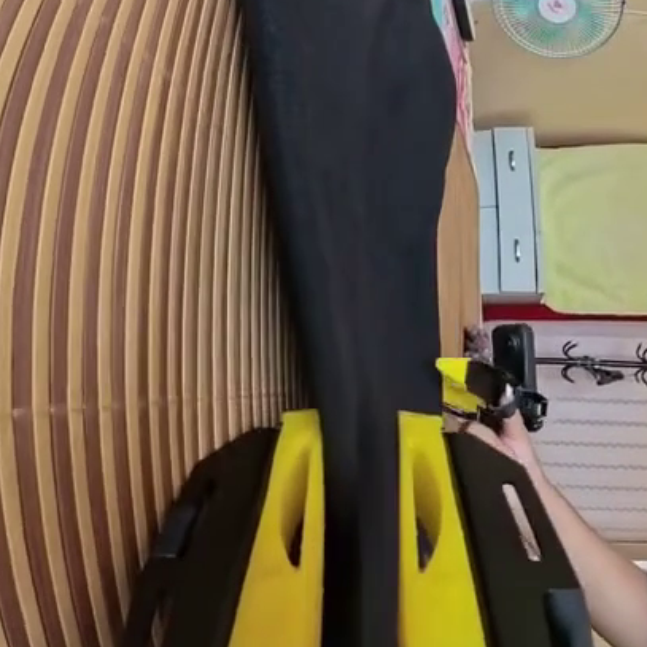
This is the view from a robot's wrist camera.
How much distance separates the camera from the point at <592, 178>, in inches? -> 93.3in
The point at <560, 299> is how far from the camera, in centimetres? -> 244.5cm
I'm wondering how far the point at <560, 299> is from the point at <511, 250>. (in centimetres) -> 44.3cm
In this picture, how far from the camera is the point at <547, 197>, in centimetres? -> 248.1cm
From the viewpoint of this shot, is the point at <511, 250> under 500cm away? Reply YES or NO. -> YES
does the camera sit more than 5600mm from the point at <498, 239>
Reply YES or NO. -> NO
